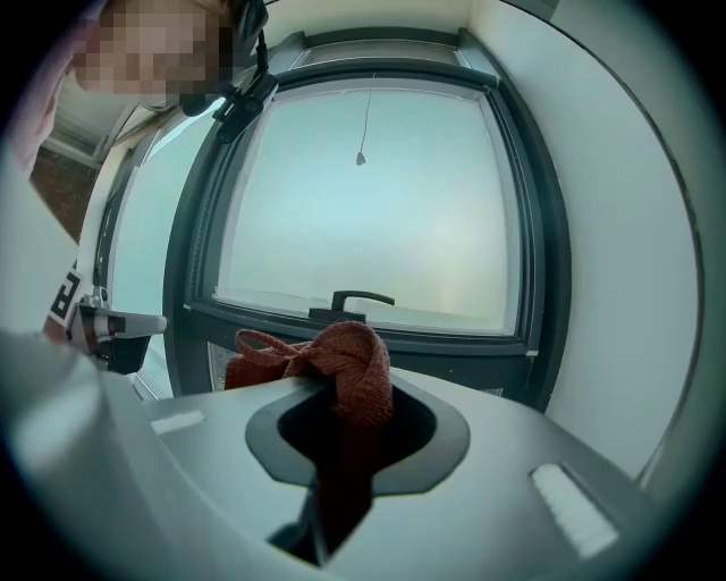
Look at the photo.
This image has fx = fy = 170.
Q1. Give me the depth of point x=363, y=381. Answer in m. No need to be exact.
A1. about 0.07 meters

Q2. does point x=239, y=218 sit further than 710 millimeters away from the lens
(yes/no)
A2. no

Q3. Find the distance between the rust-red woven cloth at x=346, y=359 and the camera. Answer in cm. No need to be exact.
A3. about 8 centimeters

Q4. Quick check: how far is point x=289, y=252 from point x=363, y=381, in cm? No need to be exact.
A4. about 39 centimeters

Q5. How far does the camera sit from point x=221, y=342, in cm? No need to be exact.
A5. about 34 centimeters

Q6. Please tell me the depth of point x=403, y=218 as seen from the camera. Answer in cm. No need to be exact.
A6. about 37 centimeters

